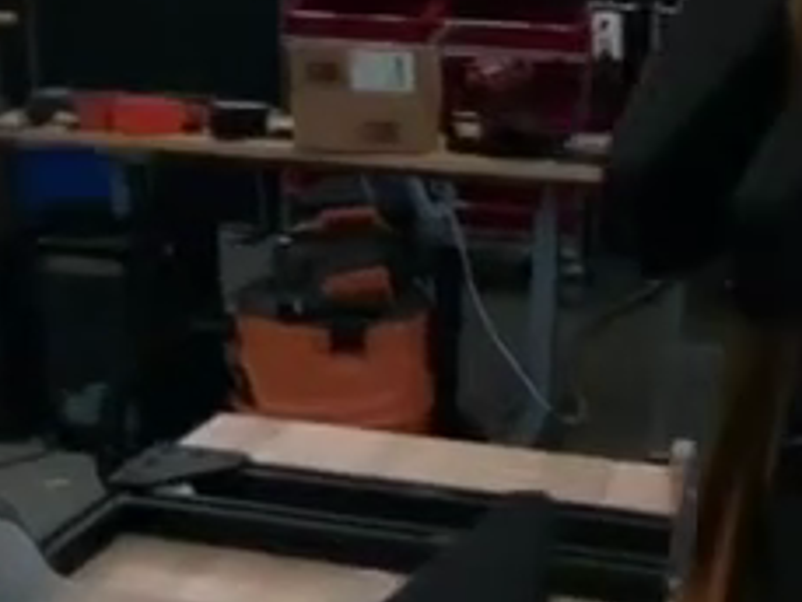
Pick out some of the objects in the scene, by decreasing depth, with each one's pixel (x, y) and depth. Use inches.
black computer tower: [134, 330]; 107.7 in
cardboard box: [344, 96]; 105.1 in
orange tool bag: [337, 330]; 101.7 in

